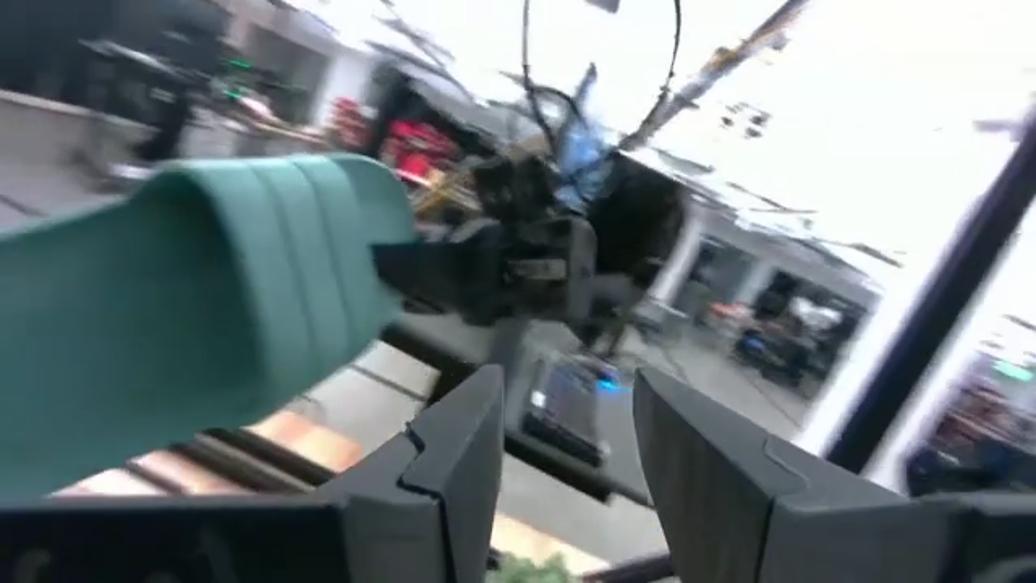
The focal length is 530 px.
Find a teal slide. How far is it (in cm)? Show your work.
Pixel: (196, 297)
Edge pixels: (147, 181), (231, 426)
Size in the image = sqrt((231 - 147)^2 + (426 - 181)^2) = 259 px
Actual size: about 10.8 cm
Depth = focal length * actual size / size in the image = 530 * 10.8 / 259 = 22.1 cm
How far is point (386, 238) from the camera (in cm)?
29.5
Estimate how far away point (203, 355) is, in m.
0.222
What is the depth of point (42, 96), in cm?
424.2
